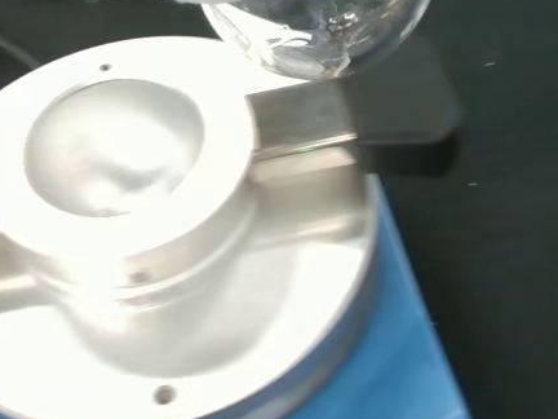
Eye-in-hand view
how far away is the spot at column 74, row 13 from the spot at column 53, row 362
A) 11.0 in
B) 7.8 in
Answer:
A
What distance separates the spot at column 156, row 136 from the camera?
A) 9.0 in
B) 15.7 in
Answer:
A
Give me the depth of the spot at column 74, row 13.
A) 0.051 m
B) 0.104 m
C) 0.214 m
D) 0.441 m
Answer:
D
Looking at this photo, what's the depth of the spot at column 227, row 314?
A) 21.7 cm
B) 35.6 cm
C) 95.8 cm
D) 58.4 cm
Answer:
A
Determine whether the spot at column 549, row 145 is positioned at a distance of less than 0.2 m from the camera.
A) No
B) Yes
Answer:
A
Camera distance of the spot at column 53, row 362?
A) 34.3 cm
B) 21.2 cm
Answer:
B
